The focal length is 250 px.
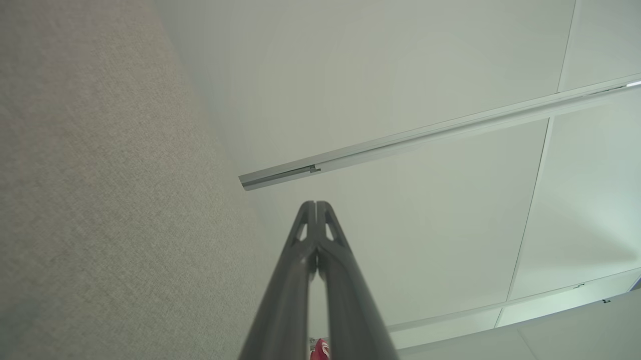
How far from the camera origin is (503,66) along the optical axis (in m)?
0.670

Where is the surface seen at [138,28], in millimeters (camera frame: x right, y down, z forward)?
(-187, -166, 239)

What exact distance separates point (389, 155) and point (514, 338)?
133.0 centimetres

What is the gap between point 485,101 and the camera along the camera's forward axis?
71.8 centimetres

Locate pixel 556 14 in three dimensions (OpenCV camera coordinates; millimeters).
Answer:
(631, -475, 609)

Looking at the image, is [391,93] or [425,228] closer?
[391,93]

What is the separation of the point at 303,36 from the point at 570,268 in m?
1.578

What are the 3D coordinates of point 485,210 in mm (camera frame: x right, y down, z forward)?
(630, 79, 926)

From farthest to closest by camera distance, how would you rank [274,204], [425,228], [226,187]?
[425,228] → [274,204] → [226,187]

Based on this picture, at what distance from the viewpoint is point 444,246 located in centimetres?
100.7

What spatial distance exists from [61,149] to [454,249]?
116.6cm

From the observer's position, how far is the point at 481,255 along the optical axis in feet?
3.463

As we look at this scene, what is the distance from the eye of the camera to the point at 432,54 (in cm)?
64.1

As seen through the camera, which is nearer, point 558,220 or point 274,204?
point 274,204

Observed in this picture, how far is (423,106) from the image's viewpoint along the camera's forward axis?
711mm

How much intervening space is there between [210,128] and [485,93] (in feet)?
2.512

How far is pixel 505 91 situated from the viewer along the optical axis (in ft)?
2.317

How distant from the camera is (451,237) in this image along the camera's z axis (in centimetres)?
98.3

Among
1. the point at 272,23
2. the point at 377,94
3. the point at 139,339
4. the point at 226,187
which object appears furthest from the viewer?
the point at 377,94

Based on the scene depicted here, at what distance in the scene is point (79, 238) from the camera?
0.138 metres

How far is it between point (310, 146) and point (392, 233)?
0.480 meters

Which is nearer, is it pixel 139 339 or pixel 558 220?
pixel 139 339

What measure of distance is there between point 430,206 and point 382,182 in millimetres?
223
